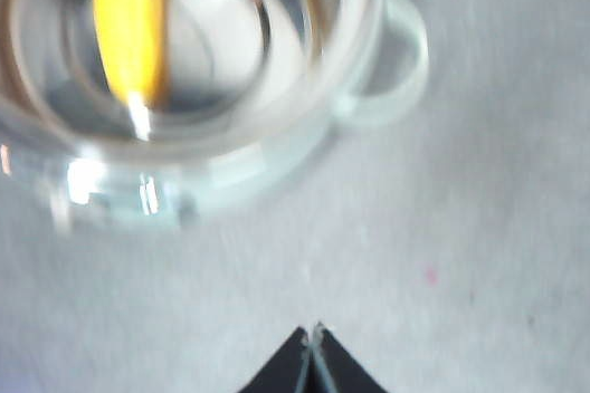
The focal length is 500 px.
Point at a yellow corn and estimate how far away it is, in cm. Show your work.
Position in the image: (130, 31)
Edges: (98, 41), (164, 41)
Apparent span = 164 − 98 = 66 px
Physical span ≈ 3.7 cm
Distance from the camera = focal length × physical span / apparent span = 500 × 3.7 / 66 = 28.0 cm
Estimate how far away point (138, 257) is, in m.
0.37
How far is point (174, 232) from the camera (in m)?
0.37
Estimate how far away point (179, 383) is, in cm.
36.3
